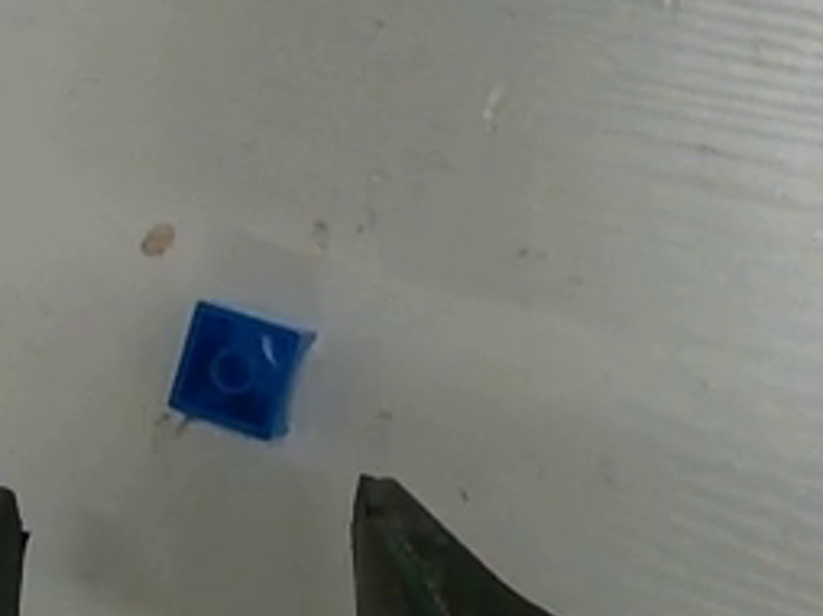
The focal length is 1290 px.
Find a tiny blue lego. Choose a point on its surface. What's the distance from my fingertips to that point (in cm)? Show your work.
Where the fingertips would meet: at (185, 512), depth ~ 14.9 cm
Tiny blue lego: at (234, 377), depth ~ 17.9 cm
Forward = object depth - fingertip depth = 17.9 - 14.9 = 3.0 cm
Right of the fingertips ~ 0.6 cm
Down from the fingertips ~ -1.5 cm
Straight-line distance = sqrt(forward**2 + right**2 + down**2) = sqrt(3.0**2 + 0.6**2 + (-1.5)**2) = 3.4 cm
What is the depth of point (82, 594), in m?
0.195
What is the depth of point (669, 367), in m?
0.169
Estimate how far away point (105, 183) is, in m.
0.192
